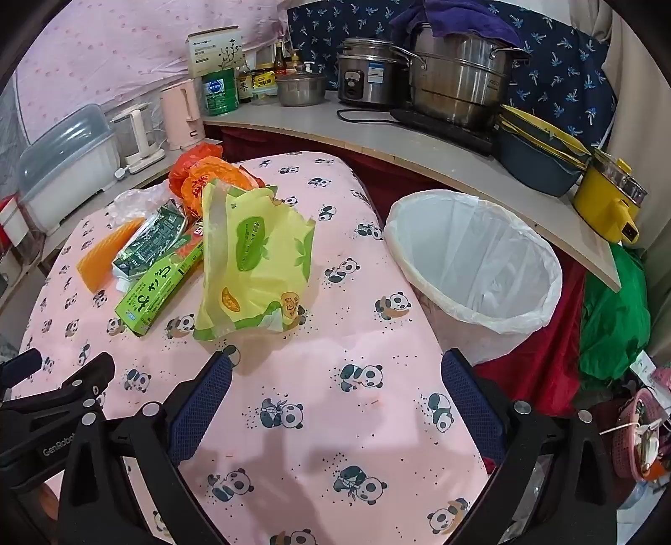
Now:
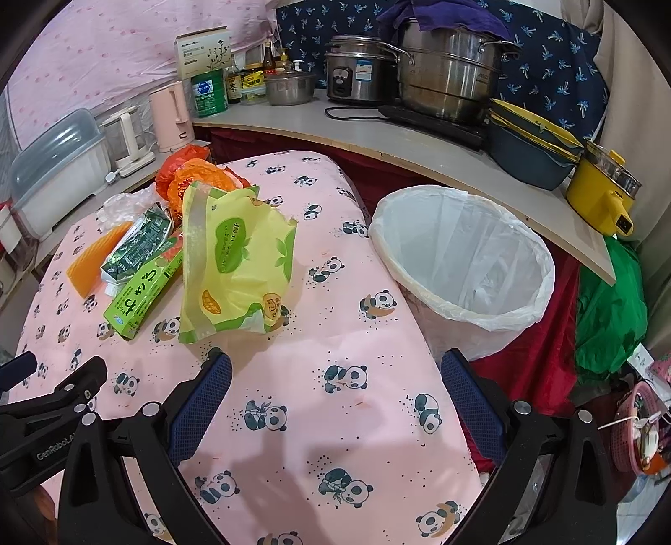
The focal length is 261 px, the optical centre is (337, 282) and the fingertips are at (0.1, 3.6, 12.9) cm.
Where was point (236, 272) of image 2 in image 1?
[255, 270]
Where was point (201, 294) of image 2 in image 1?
[221, 291]
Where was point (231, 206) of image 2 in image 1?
[251, 204]
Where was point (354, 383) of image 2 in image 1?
[369, 382]
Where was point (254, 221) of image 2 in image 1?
[273, 221]
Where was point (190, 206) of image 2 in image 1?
[209, 203]
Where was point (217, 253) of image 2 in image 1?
[238, 251]
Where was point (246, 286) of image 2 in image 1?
[265, 285]
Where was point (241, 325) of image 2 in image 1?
[260, 323]
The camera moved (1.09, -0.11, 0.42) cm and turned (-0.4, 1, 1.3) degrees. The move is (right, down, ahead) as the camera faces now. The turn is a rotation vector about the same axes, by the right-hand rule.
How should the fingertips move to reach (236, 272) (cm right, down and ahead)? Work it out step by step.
Match in image 1: (255, 270)
Lens distortion: too large to triangulate
Depth by eye ~ 19.5 cm
Right of the camera ~ -8.0 cm
Down from the camera ~ -0.8 cm
From the fingertips = (right, down, depth) - fingertips = (-8.0, -0.8, 19.5) - (0.1, 3.6, 12.9) = (-8.1, -4.4, 6.6) cm
Is that point where the fingertips would close? no
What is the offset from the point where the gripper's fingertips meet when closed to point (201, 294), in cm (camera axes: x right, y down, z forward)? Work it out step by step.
Match in image 1: (221, 291)
Lens distortion: too large to triangulate
Depth by eye ~ 16.4 cm
Right of the camera ~ -9.4 cm
Down from the camera ~ 0.8 cm
From the fingertips = (right, down, depth) - fingertips = (-9.4, 0.8, 16.4) - (0.1, 3.6, 12.9) = (-9.5, -2.8, 3.5) cm
Is that point where the fingertips would close? no
